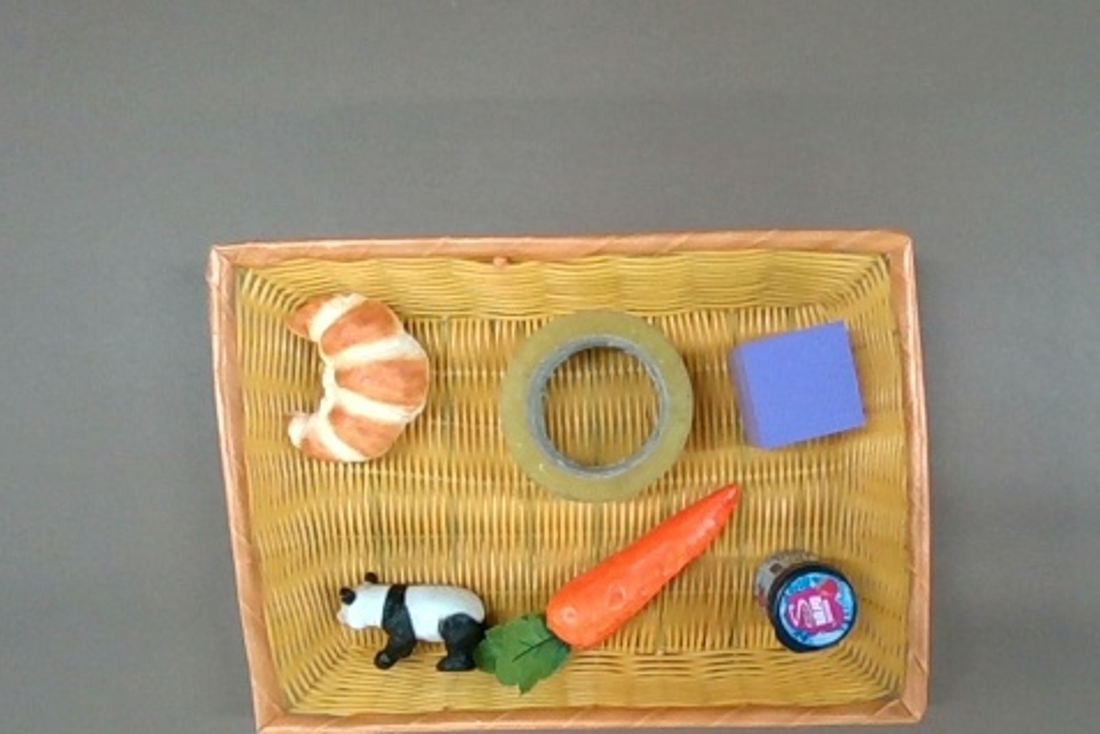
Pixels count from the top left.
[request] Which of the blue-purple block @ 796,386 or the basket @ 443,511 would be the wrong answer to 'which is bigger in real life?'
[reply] The blue-purple block.
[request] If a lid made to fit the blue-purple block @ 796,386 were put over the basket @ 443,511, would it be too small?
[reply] Yes.
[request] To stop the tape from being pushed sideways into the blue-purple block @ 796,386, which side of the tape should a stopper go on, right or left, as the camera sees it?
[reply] Right.
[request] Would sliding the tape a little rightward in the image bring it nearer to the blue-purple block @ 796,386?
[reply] Yes.
